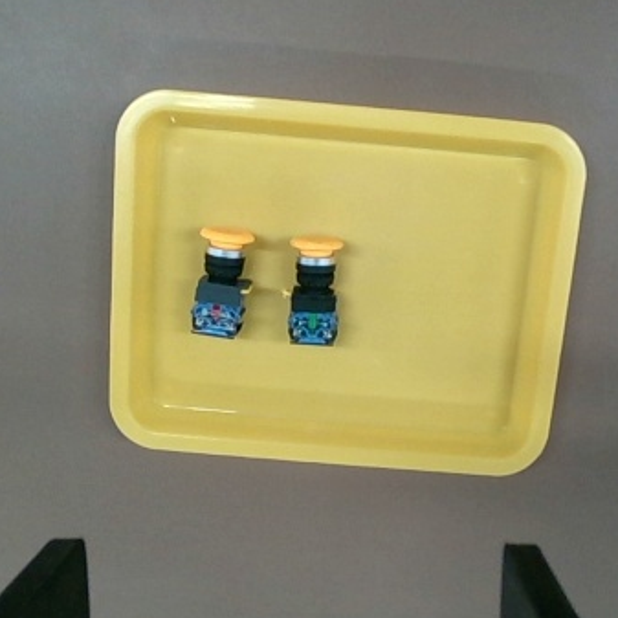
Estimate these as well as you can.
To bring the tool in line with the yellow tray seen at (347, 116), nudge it right.
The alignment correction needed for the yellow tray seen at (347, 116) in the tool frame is 0.5 inches to the right and 6.0 inches up.
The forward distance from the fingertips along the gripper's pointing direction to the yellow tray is 14.1 inches.
